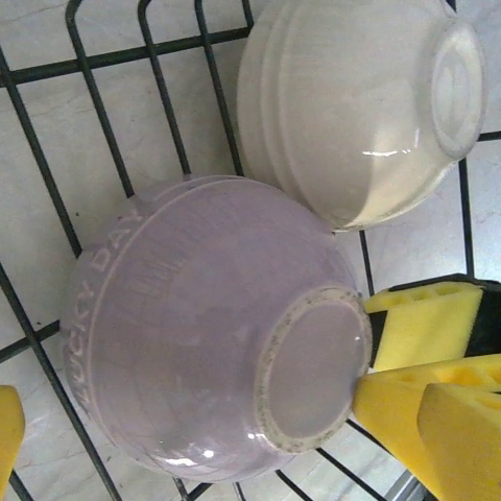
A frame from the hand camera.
**Question:** Estimate the lilac bowl's real width, not how big it looks in the image. Use cm. Just the number.
**Answer:** 9.8

**Question:** How far back from the lens is the lilac bowl (cm)? Just the number.
**Answer:** 10.9

